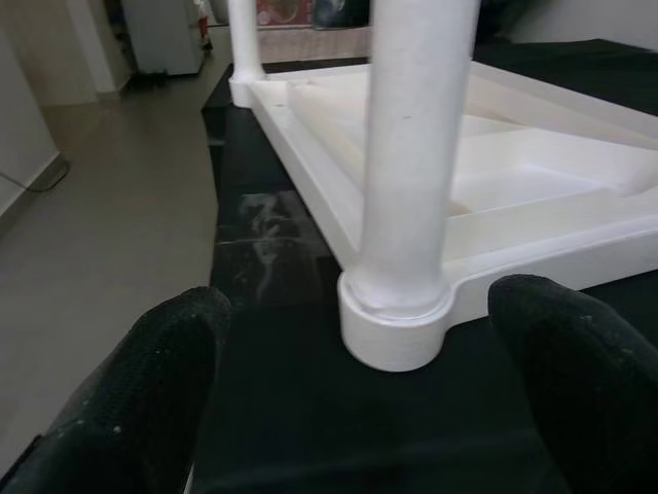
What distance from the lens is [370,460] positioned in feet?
0.592

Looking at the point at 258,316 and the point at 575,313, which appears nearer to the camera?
the point at 575,313

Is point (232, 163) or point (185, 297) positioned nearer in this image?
point (185, 297)

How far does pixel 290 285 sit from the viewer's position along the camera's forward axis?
0.275 m

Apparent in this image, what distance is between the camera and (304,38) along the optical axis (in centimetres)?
128.5

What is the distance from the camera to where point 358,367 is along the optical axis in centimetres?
21.8

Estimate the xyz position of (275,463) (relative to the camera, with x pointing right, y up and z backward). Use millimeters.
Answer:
(-27, -92, -179)

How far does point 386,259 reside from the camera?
18.5cm

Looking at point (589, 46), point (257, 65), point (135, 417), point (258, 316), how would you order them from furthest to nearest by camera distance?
point (589, 46)
point (257, 65)
point (258, 316)
point (135, 417)

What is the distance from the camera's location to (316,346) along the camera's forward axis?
23.0 cm

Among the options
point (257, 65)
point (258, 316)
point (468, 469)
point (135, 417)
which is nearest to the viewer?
point (135, 417)

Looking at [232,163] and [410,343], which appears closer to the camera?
[410,343]

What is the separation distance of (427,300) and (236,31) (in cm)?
48.6

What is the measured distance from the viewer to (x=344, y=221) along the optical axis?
0.273m

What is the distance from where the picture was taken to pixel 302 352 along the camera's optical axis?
0.227m

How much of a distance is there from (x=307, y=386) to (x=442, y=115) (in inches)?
5.48

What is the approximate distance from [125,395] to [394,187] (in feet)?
0.403

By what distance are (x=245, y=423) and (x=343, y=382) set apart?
50 mm

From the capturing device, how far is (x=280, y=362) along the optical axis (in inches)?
8.71

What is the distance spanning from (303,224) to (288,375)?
0.472ft

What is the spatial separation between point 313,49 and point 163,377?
1.388 m

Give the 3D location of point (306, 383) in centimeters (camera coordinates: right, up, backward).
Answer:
(-1.6, -6.8, -21.1)

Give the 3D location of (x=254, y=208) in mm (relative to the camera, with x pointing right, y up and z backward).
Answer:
(-70, 32, -353)
